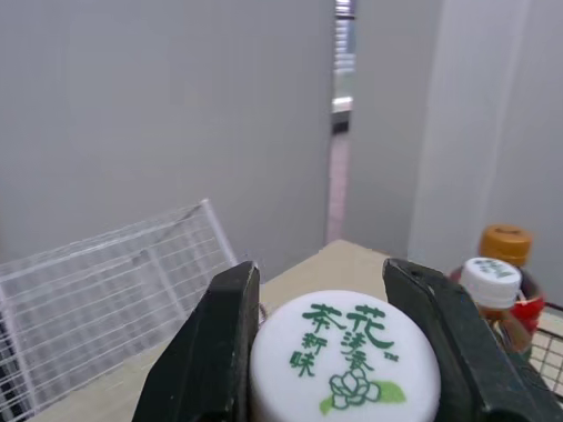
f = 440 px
**Tell me the distance from the camera to pixel column 391, row 310. Tell me briefly.**
About 7.6 centimeters.

**how far apart pixel column 367, row 341 and pixel column 518, row 275
Tell me briefly.**
Close to 20.0 centimeters.

**Which would the camera see as farther away: pixel column 518, row 275 or pixel column 1, row 24? Tell me briefly.**
Pixel column 1, row 24 is further away.

**closer to camera: pixel column 448, row 90 or pixel column 367, row 341? Tell me briefly.**
Pixel column 367, row 341 is closer.

**How far is pixel column 364, row 127 from where the picture was taken? Tell me briefly.**
I'd say 95.4 centimeters.

**Guess how far pixel column 488, row 328 is from the lens. Tell me briefly.**
6.7 centimeters.

**Not the pixel distance, the real one: how far is pixel column 1, row 24 from pixel column 488, row 328? Tell me briefly.**
Looks like 62.5 centimeters.

